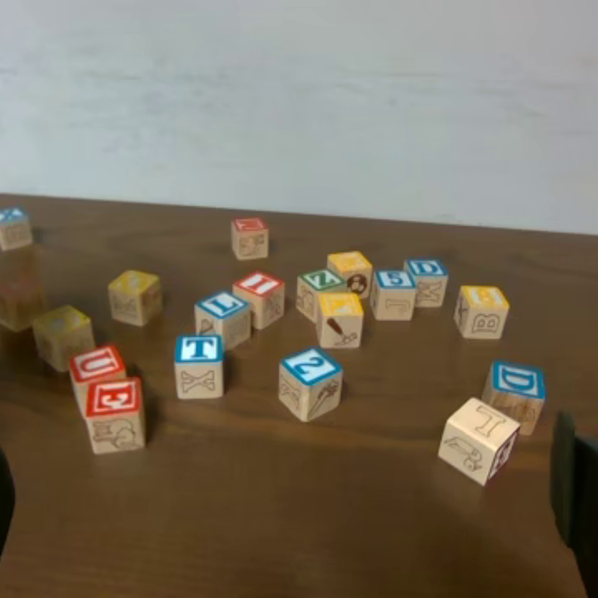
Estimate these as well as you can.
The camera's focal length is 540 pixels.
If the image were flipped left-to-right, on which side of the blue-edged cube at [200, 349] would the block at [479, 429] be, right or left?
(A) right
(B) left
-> (B)
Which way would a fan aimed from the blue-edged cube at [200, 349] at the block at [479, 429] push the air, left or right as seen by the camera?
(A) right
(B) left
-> (A)
